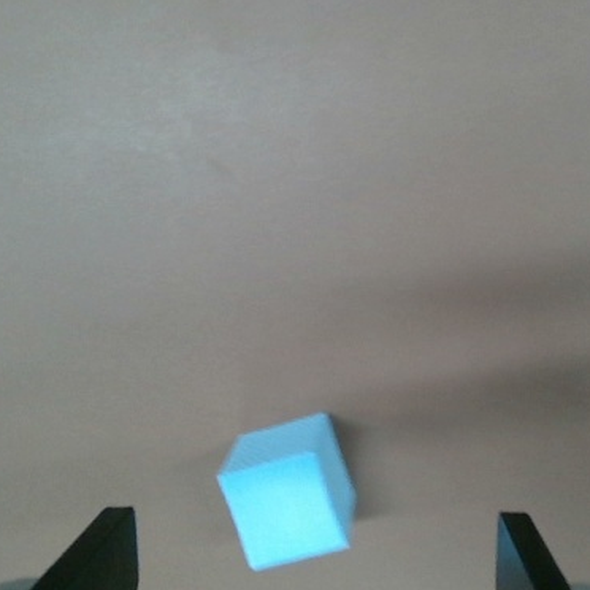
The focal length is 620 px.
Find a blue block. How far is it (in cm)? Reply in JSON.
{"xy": [287, 492], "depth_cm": 34.2}
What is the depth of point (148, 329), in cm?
39.0
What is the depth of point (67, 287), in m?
0.387
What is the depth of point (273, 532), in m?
0.346
